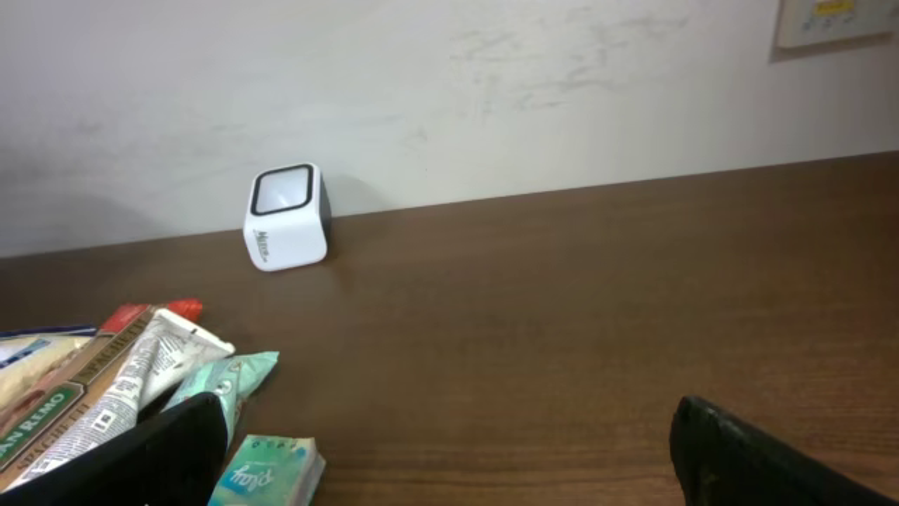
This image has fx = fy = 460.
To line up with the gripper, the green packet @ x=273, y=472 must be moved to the right in this image.
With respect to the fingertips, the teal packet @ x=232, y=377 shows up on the left side of the frame.
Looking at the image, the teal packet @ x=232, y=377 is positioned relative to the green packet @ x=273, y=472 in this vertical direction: up.
